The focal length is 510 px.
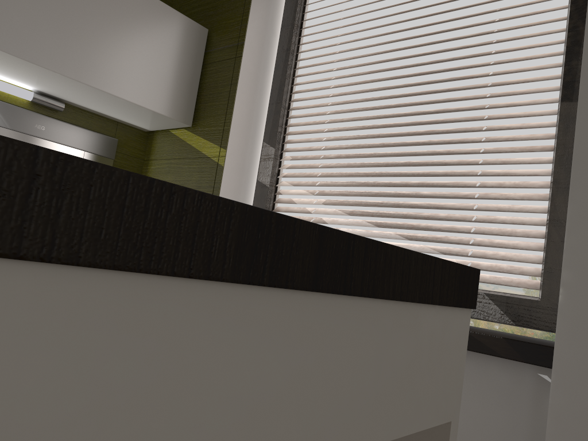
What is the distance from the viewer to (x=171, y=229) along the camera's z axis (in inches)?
11.6

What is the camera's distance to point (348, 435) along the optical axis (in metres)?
0.46

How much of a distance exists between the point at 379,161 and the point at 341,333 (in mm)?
10713

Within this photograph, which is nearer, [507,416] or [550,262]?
[507,416]

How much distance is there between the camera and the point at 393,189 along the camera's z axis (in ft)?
35.8

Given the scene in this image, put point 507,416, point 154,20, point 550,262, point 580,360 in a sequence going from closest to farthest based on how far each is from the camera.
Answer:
point 580,360 < point 507,416 < point 550,262 < point 154,20

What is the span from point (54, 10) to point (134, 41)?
0.30 m

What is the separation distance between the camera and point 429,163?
5.40ft

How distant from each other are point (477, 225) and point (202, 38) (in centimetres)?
1013

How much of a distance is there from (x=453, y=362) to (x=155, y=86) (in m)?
1.71

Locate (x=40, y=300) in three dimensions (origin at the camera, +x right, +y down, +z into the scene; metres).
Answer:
(-0.12, 0.04, 0.24)

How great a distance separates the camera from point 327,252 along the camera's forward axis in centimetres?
41

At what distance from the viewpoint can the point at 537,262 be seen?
139cm

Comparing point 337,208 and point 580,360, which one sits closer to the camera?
point 580,360

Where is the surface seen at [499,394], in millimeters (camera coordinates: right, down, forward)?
(491, 417, 1219)

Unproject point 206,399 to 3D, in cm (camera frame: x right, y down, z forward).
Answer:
(-6, 12, 33)

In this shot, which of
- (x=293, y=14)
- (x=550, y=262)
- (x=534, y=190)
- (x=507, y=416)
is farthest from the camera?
(x=534, y=190)

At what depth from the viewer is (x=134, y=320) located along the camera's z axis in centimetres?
28

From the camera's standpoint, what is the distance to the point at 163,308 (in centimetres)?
30

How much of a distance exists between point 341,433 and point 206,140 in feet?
5.79

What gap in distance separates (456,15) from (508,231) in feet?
37.7

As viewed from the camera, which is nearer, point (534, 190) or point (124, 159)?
point (124, 159)

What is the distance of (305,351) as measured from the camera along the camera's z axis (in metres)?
0.40
